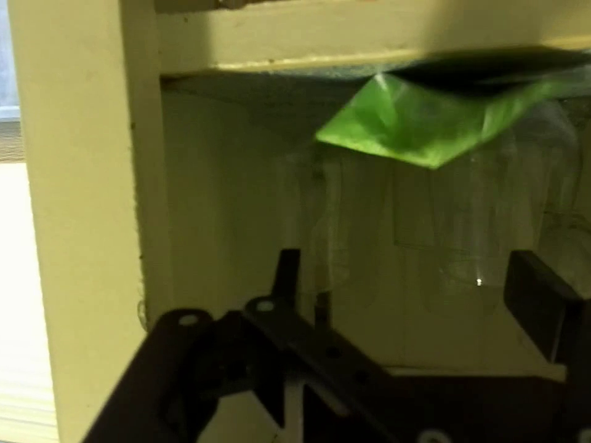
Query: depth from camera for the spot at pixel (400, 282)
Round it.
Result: approx. 44 cm
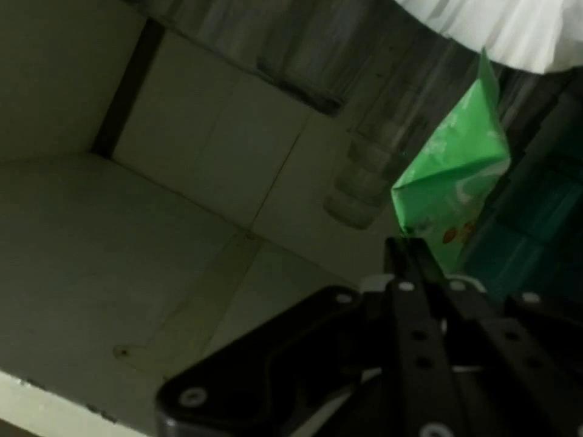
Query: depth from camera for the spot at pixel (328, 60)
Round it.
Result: approx. 29 cm
